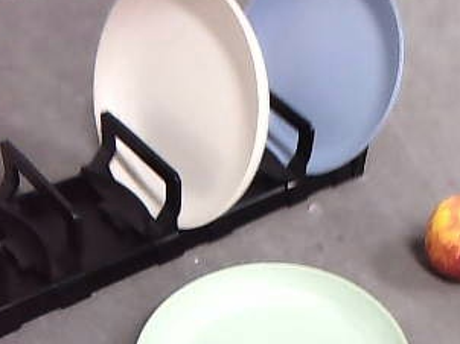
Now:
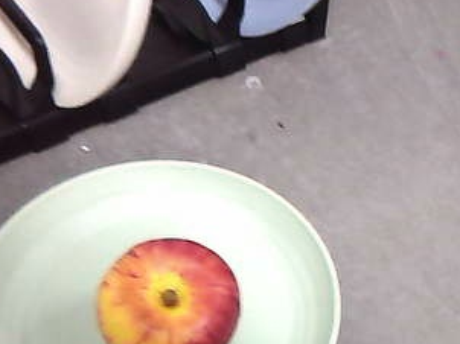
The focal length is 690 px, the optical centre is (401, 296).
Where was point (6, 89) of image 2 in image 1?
[136, 217]
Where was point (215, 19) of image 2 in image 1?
[285, 164]
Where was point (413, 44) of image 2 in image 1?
[430, 177]
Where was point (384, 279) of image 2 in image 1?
out of view
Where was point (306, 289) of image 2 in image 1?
out of view
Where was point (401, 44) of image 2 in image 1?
[421, 177]
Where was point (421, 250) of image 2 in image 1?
out of view
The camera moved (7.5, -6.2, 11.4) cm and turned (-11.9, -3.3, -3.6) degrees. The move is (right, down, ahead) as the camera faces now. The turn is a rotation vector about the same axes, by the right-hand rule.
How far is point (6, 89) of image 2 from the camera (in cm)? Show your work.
Same point in image 1: (136, 217)
Lens distortion: small
With the camera's turn undone = (136, 217) rotated by (11.9, 3.3, 3.6) degrees = (179, 53)
Shift in x = 179 - 6 = 173 px
Pixels from centre = 179 - 401 = -222 px
Depth = (focal length * move right - pixels from centre * move ahead) / shift = (690 * 7.5 - (-222) * 11.4) / 173 = (5175 - (-2530.8)) / 173 = 7705.8 / 173 = 44.5 cm
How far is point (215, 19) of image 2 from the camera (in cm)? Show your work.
Same point in image 1: (285, 164)
Lens distortion: small
With the camera's turn undone = (285, 164) rotated by (11.9, 3.3, 3.6) degrees = (333, 2)
Shift in x = 333 - 215 = 118 px
Pixels from centre = 333 - 401 = -68 px
Depth = (focal length * move right - pixels from centre * move ahead) / shift = (690 * 7.5 - (-68) * 11.4) / 118 = (5175 - (-775.2)) / 118 = 5950.2 / 118 = 50.4 cm
